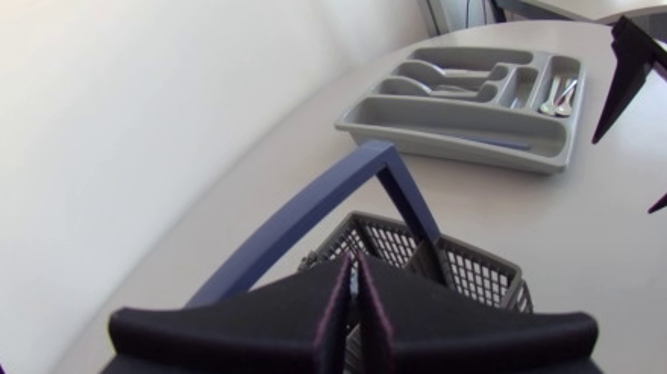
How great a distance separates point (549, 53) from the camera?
0.470 m

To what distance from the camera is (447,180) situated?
43.1 centimetres

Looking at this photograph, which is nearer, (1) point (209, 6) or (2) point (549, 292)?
(2) point (549, 292)

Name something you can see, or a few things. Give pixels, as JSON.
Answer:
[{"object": "basket", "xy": [479, 271]}]

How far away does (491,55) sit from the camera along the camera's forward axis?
551mm

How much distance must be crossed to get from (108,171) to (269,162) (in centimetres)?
32.8

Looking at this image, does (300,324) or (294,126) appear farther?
(294,126)

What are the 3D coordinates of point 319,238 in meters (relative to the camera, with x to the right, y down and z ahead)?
(-0.020, 0.069, 0.459)

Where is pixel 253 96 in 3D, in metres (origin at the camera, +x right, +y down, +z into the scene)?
(-0.185, -0.208, 0.760)

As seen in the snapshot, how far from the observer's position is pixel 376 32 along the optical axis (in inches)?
39.60

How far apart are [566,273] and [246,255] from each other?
29.0 centimetres

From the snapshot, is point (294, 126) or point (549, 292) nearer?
point (549, 292)

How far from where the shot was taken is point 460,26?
3.948ft

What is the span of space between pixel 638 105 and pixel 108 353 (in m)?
0.940

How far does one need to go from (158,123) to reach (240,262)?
59.1 cm

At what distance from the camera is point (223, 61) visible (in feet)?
2.259

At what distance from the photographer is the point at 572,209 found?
1.015 ft

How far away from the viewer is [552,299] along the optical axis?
10.09 inches
